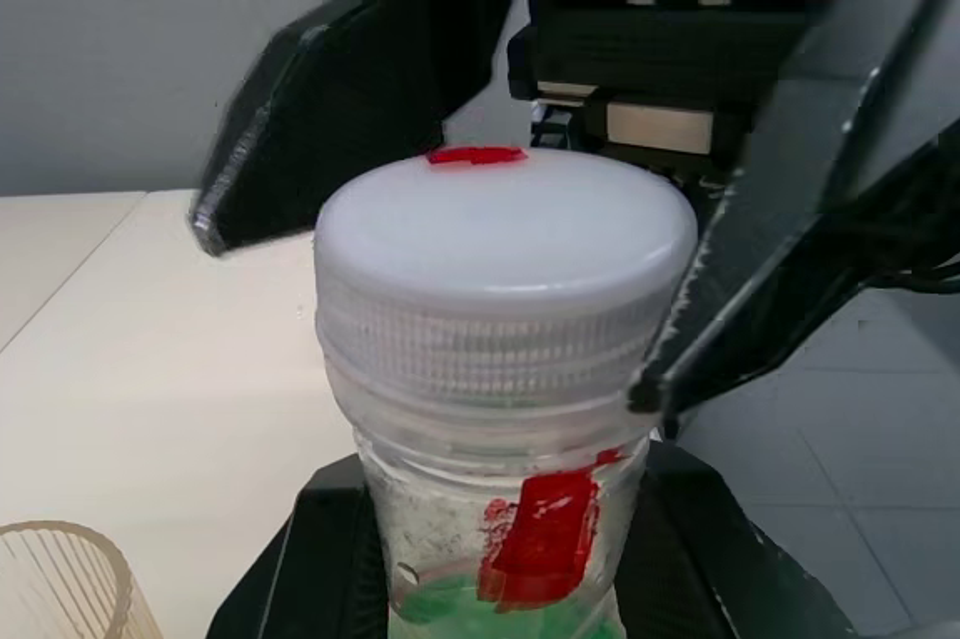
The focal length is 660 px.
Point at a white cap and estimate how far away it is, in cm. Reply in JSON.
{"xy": [491, 276], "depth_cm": 5.4}
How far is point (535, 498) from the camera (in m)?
0.062
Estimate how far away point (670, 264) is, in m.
0.059
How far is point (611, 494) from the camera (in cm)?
6.6
